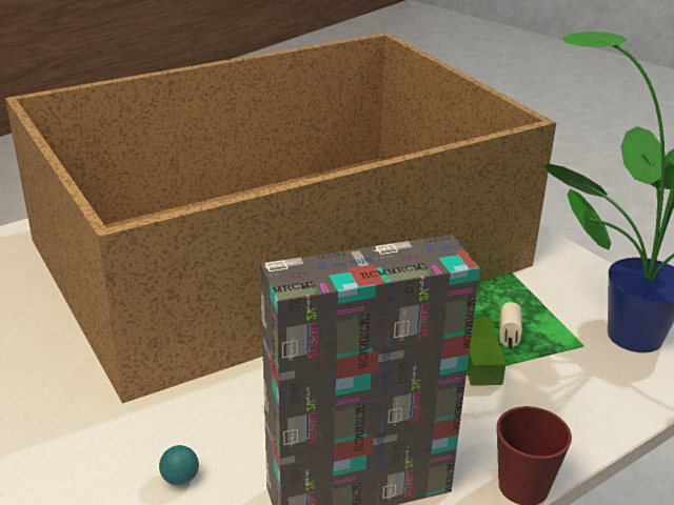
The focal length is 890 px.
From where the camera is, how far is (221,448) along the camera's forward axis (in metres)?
0.947

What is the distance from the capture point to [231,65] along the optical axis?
1310 mm

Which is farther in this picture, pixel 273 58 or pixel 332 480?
pixel 273 58

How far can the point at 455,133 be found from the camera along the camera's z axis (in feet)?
4.350

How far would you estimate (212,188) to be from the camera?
1396 mm

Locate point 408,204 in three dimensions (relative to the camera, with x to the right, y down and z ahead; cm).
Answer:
(8.6, -5.8, 108.2)

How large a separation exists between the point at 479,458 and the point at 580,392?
0.170 m

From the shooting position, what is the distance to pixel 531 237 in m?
1.232

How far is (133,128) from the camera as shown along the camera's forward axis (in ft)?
4.194

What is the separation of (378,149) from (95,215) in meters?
0.702

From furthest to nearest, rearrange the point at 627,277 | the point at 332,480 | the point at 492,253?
the point at 492,253 > the point at 627,277 > the point at 332,480

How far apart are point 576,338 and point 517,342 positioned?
0.271 feet

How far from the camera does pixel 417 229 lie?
1111mm

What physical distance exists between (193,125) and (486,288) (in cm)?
49.3

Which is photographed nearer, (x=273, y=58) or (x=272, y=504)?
(x=272, y=504)

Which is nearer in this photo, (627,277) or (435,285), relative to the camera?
(435,285)

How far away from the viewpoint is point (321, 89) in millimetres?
1412

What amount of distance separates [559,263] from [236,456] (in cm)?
57.4

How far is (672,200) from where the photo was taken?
1.048m

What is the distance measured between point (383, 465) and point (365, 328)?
0.170 m

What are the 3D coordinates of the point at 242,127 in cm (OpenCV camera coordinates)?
(-14.5, -19.2, 137.1)

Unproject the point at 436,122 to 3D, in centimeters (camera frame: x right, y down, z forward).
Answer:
(15.2, -19.8, 136.2)

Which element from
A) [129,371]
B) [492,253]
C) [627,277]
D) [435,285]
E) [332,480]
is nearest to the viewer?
[435,285]
